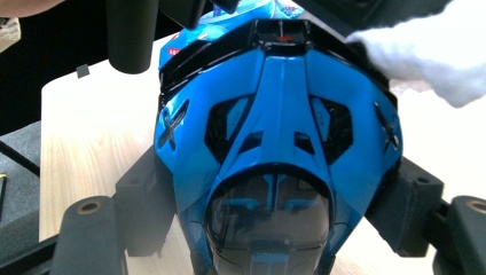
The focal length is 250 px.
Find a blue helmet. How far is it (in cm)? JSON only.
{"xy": [277, 142], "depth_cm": 6.2}
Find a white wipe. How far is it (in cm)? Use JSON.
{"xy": [429, 49], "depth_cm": 6.9}
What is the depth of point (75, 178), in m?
0.273
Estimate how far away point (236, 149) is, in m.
0.064
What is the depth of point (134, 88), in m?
0.388
